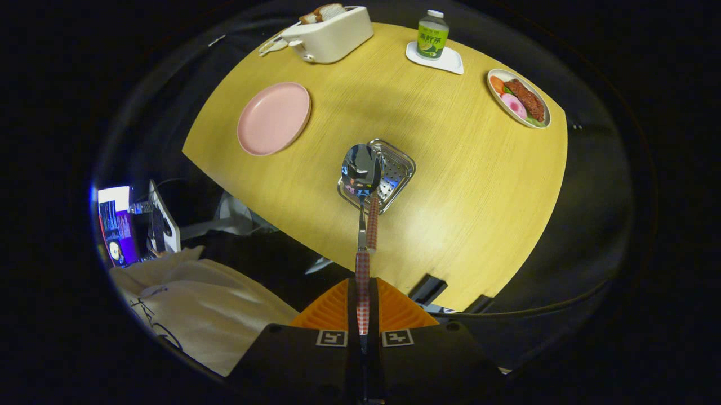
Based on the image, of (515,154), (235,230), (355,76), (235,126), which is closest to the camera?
(515,154)

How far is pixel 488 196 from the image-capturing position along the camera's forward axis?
0.292m

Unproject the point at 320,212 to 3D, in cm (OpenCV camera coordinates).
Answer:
(-8.5, 0.5, 34.5)

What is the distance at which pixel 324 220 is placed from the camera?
34.5cm

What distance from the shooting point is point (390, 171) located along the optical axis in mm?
308

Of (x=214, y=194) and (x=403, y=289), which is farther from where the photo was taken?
(x=214, y=194)

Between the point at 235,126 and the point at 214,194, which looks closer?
the point at 235,126

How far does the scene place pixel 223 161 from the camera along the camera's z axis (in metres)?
0.369

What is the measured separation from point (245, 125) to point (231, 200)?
3.959 feet

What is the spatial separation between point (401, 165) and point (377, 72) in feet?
0.859

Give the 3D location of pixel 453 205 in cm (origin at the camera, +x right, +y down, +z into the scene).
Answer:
(15.6, -0.9, 30.4)

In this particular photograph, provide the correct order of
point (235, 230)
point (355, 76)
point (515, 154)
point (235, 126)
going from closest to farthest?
1. point (515, 154)
2. point (355, 76)
3. point (235, 126)
4. point (235, 230)

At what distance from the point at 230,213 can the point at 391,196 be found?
57.15 inches

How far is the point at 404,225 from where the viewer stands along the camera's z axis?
0.319m

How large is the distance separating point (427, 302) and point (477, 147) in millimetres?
365

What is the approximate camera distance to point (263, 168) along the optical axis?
0.352m

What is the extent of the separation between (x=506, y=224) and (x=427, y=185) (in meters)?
0.193

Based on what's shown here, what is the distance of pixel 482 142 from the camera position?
0.922 ft

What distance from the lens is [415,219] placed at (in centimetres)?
31.5

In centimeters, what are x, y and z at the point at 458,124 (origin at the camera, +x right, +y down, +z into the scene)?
(17.8, -18.9, 28.4)

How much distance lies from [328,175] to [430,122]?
0.225 meters

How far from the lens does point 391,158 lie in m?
0.309

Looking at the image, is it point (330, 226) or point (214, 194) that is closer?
point (330, 226)
